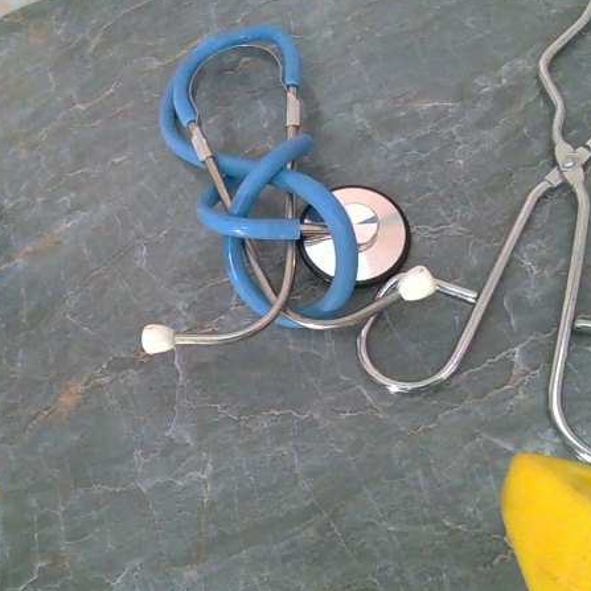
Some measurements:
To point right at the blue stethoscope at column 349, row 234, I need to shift 39 millimeters to the right and 4 millimeters up.
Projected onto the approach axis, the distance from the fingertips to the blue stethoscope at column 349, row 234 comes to 114 millimeters.
